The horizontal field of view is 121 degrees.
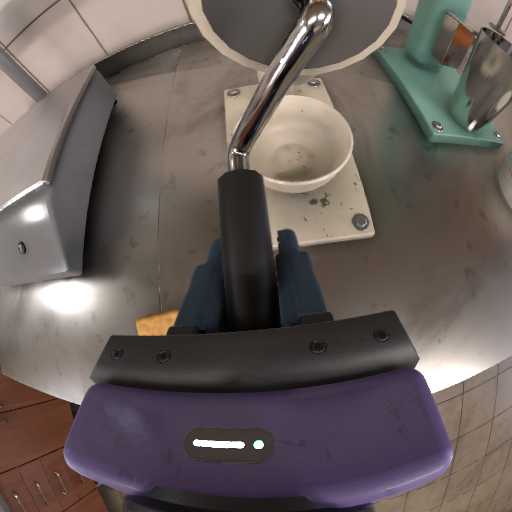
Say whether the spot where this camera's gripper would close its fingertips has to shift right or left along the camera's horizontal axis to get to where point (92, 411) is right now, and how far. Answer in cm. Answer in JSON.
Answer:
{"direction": "left", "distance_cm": 4.4}

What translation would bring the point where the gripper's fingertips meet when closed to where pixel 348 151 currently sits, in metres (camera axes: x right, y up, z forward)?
(0.079, 0.088, 0.031)

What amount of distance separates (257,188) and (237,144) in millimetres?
27

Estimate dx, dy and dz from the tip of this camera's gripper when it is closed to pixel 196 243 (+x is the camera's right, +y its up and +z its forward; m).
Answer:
(-0.063, 0.011, 0.098)

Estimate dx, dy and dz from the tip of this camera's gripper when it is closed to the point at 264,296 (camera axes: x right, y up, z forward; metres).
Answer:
(0.003, -0.018, -0.057)

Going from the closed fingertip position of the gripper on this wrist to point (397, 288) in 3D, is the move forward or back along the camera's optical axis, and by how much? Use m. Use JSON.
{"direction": "forward", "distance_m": 0.061}

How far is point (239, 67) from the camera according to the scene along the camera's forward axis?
31.0 cm

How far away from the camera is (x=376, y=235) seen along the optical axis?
228 millimetres

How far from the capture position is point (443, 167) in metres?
0.23

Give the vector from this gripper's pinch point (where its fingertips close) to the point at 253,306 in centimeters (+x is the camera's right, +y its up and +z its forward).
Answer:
(-0.1, -2.2, -6.0)

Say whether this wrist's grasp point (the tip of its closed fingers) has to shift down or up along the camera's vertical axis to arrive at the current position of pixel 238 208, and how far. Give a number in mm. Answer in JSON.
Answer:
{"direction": "up", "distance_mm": 19}

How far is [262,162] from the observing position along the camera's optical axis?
0.23m

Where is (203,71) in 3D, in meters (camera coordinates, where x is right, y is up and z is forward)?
(-0.088, 0.311, 0.319)

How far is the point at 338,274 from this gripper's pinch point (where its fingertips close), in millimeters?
110

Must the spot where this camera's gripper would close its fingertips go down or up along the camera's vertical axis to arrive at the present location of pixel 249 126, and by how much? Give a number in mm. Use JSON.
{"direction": "up", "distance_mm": 57}

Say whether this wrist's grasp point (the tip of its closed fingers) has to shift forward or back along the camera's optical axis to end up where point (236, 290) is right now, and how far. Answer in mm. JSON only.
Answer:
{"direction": "back", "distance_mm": 57}

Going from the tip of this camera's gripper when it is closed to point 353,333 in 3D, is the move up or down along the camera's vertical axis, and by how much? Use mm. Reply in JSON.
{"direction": "down", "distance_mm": 23}

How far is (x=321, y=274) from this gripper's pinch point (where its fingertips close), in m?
0.10

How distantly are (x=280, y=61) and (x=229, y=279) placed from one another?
0.09 m
